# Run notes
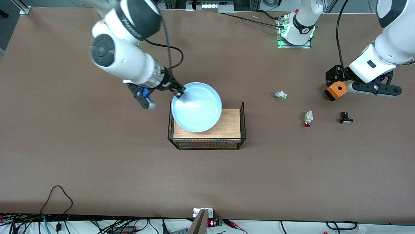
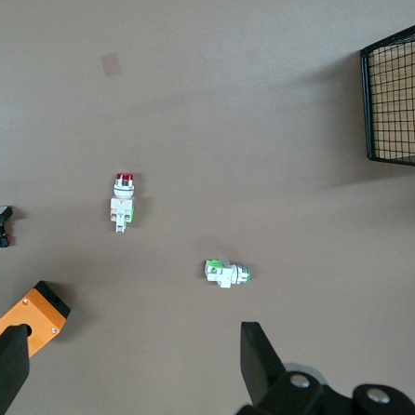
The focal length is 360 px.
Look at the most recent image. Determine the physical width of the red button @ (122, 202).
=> 33 mm
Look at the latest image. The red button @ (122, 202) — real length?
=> 84 mm
